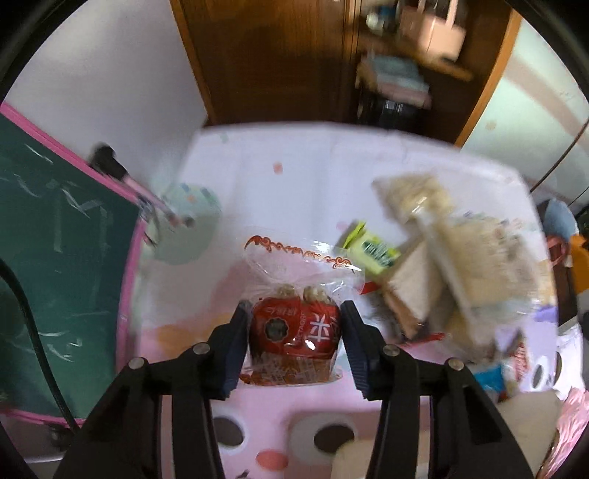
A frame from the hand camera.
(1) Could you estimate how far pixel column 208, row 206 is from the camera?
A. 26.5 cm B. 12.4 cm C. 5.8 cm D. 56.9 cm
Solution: A
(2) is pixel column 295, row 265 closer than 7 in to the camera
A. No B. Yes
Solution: B
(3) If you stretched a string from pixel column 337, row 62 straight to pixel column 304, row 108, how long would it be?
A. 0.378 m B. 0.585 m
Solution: A
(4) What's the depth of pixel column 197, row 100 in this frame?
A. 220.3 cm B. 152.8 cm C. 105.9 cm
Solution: C
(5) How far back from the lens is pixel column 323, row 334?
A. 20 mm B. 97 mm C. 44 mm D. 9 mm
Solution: B
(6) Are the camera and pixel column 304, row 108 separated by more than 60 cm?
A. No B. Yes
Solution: B
